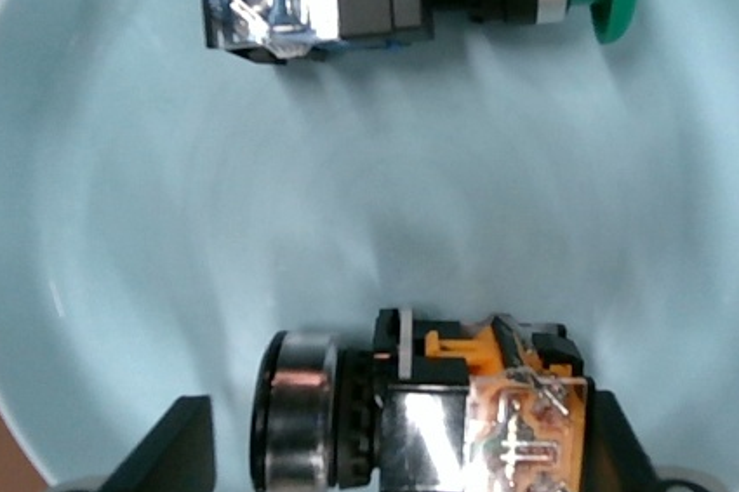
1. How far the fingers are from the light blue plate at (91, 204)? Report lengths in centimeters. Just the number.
8.8
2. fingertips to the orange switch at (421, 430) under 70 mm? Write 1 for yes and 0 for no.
1
